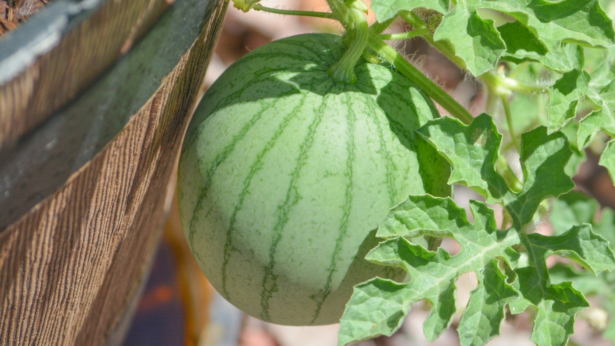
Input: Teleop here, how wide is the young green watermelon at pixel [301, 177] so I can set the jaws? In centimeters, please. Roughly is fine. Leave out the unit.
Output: 12
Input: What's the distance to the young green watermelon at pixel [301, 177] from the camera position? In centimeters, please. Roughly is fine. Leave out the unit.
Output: 34
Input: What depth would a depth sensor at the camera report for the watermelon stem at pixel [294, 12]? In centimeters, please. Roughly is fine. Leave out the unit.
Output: 39
